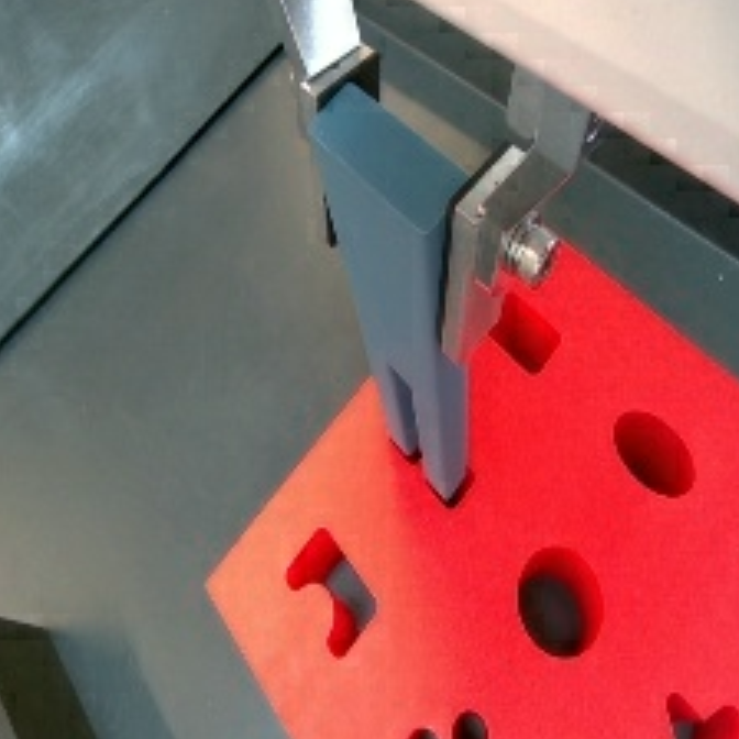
> i need the depth for the peg at pixel <414, 321>
Use millimeters. Answer in JSON.
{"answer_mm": 137}
> Depth-wise, point <526, 559> or point <578, 54>: which comes first? Answer in JSON.
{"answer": "point <578, 54>"}
> camera to point <516, 301> longer than camera to the board at pixel <621, 585>? Answer in JSON.
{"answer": true}
> Which one is more in the foreground, point <516, 529> or point <608, 107>? Answer in JSON.
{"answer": "point <608, 107>"}
> Looking at this photo, what's the depth of point <727, 717> in millimeters? Answer in JSON.
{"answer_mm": 201}
> How far away does point <562, 54> sit from the point where this was shot in millimeters? Answer in JSON.
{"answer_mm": 74}
